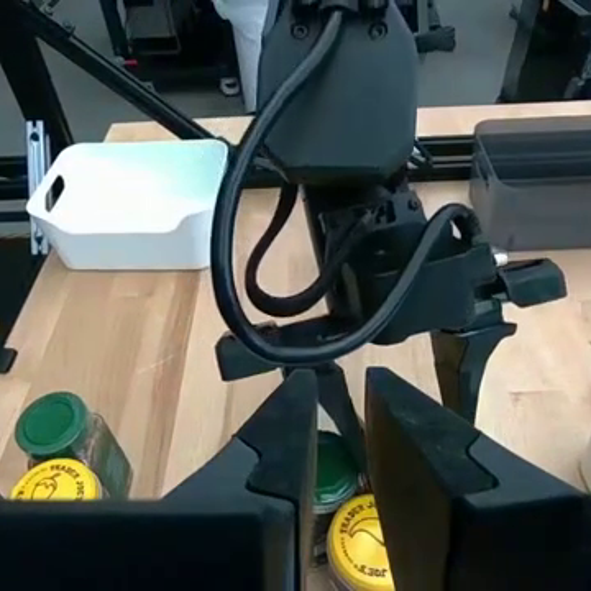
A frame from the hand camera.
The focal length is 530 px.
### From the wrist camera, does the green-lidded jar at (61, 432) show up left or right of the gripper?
Left.

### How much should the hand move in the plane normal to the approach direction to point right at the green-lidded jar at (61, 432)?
148 millimeters to the left / 135 millimeters down.

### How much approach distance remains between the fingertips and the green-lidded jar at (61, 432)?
179 millimeters.

